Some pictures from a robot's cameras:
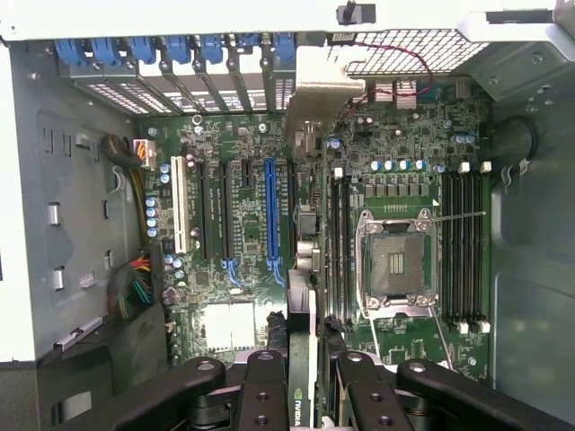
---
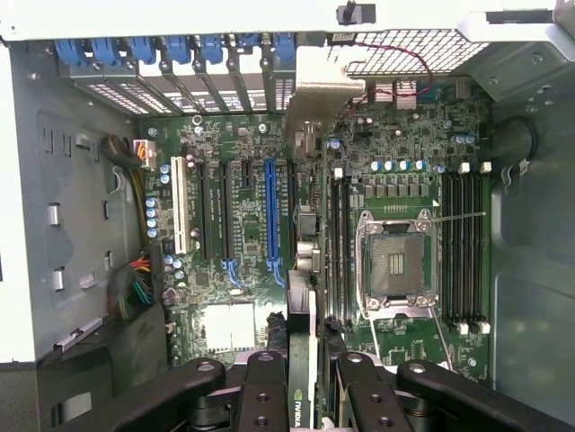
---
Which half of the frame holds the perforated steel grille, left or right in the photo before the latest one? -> right
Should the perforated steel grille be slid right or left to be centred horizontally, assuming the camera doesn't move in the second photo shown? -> left
